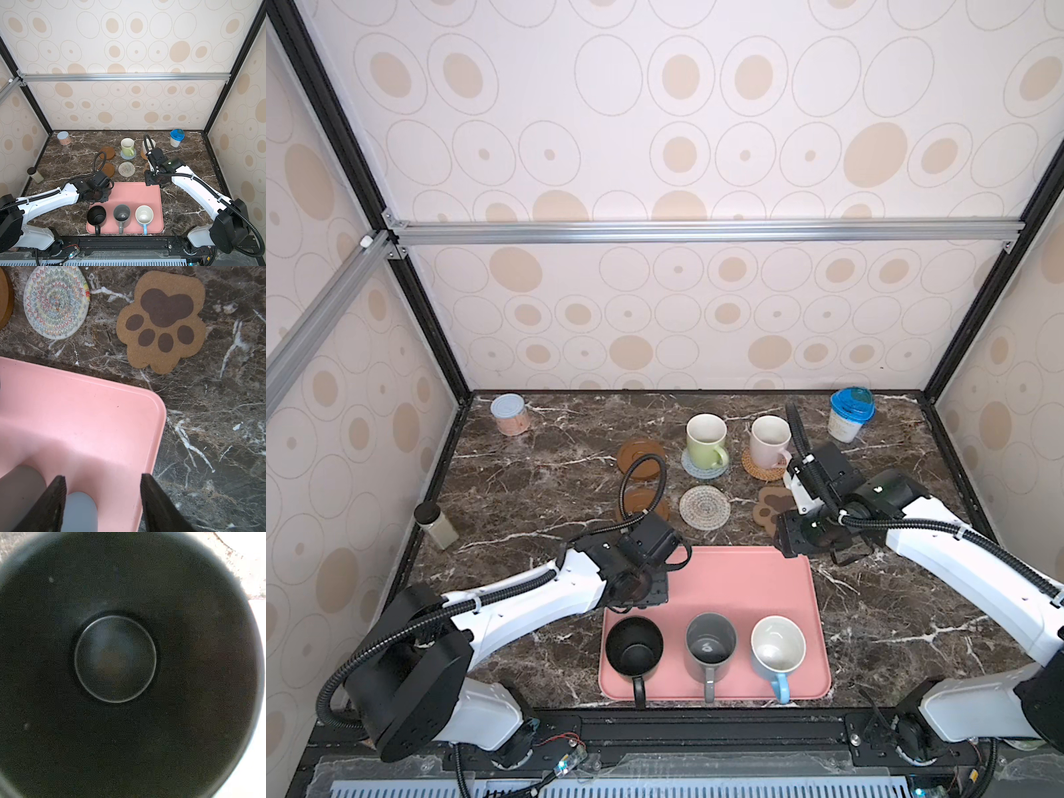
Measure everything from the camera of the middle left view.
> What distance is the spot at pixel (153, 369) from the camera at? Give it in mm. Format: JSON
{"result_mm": 223}
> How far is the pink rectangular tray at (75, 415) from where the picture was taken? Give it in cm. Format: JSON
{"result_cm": 22.6}
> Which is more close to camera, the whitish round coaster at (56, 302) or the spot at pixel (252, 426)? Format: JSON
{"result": "whitish round coaster at (56, 302)"}
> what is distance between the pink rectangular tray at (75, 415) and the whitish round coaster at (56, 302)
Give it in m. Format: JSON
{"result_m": 0.161}
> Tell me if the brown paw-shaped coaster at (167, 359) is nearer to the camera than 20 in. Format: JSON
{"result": true}
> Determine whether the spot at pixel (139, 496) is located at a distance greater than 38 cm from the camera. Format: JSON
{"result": false}
